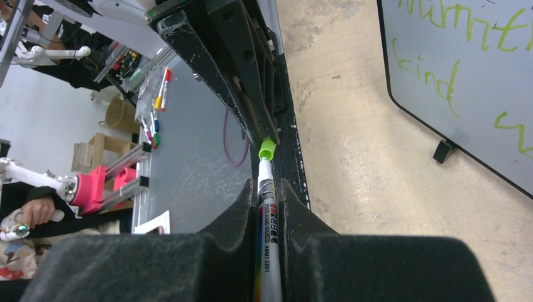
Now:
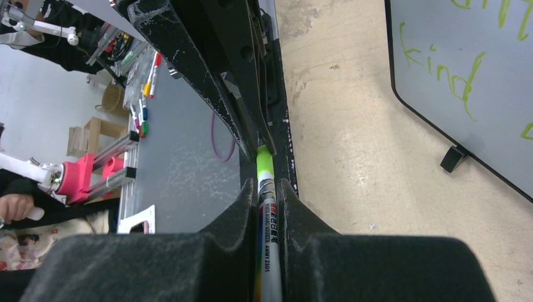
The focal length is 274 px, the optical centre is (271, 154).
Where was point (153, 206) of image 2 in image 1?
[167, 211]
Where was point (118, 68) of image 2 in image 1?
[126, 85]
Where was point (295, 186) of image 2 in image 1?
[304, 184]
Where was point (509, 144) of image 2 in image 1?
[486, 134]
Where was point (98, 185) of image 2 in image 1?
[110, 196]
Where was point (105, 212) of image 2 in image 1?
[116, 222]
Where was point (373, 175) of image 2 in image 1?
[375, 170]
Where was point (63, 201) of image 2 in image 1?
[76, 212]
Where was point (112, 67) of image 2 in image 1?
[121, 83]
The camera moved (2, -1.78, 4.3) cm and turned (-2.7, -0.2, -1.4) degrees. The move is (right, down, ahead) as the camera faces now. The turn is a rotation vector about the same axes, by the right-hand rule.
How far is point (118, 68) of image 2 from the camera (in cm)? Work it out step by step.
Match in image 1: (126, 85)
Lens distortion: small
With the camera's turn undone = (126, 85) rotated by (2.7, 0.2, 1.4) degrees = (127, 68)
Disparity in x = 127 - 118 = 9 px, too small to triangulate
Depth by eye: about 119.1 cm
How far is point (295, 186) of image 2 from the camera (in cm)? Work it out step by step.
Match in image 1: (304, 184)
Lens distortion: small
With the camera's turn undone = (304, 184) rotated by (2.7, 0.2, 1.4) degrees = (304, 172)
Disparity in y = 172 - 186 = -14 px
Pixels from centre = 172 - 154 = 18 px
Depth = (focal length * move down - pixels from centre * move ahead) / disparity = (274 * (-1.78) - 18 * 4.3) / (-14) = (-487.72 - 77.4) / (-14) = -565.12 / (-14) = 40.4 cm
